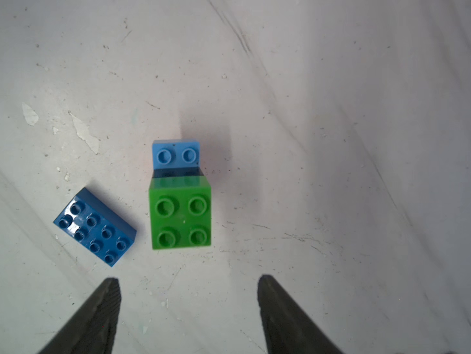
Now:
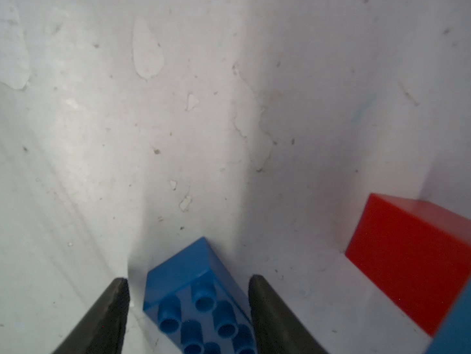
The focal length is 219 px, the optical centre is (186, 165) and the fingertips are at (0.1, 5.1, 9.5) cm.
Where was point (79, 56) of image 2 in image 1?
[2, 122]
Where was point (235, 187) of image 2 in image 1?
[88, 164]
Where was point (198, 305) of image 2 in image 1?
[73, 212]
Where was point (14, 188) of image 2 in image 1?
out of view
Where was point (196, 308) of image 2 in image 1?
[73, 213]
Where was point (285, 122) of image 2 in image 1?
[100, 129]
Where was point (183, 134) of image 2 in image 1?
[55, 145]
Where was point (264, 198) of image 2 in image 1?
[104, 166]
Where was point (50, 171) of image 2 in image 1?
[0, 174]
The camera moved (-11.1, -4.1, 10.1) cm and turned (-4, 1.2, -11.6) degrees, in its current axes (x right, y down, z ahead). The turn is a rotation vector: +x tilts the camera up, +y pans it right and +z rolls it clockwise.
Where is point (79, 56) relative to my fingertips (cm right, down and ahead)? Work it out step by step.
Same point in image 1: (2, 122)
Lens distortion: small
Without the rotation = (2, 122) rotated by (4, -1.2, 11.6) degrees = (4, 67)
Parallax in x = 4 - 79 = -75 px
Pixels from centre = 4 - 186 = -182 px
Depth = (focal length × move right - pixels from centre × move ahead) / parallax = (219 × (-11.1) - (-182) × 10.1) / (-75) = (-2430.9 - (-1838.2)) / (-75) = -592.7 / (-75) = 7.9 cm
Right of the camera ≈ -3.9 cm
Down from the camera ≈ -3.6 cm
From the fingertips = (right, down, depth) - fingertips = (-3.9, -3.6, 7.9) - (0.1, 5.1, 9.5) = (-4.0, -8.7, -1.6) cm
Between the fingers? no
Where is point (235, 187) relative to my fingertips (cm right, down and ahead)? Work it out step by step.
Same point in image 1: (88, 164)
Lens distortion: small
Without the rotation = (88, 164) rotated by (4, -1.2, 11.6) degrees = (86, 128)
Parallax in x = 86 - 235 = -149 px
Pixels from centre = 86 - 186 = -100 px
Depth = (focal length × move right - pixels from centre × move ahead) / parallax = (219 × (-11.1) - (-100) × 10.1) / (-149) = (-2430.9 - (-1010)) / (-149) = -1420.9 / (-149) = 9.5 cm
Right of the camera = (x - centre x) × depth / focal length = (235 - 186) × 9.5 / 219 = 2.1 cm
Down from the camera = (y - centre y) × depth / focal length = (187 - 165) × 9.5 / 219 = 1.0 cm
From the fingertips = (right, down, depth) - fingertips = (2.1, 1.0, 9.5) - (0.1, 5.1, 9.5) = (2.0, -4.1, 0.0) cm
Between the fingers? no
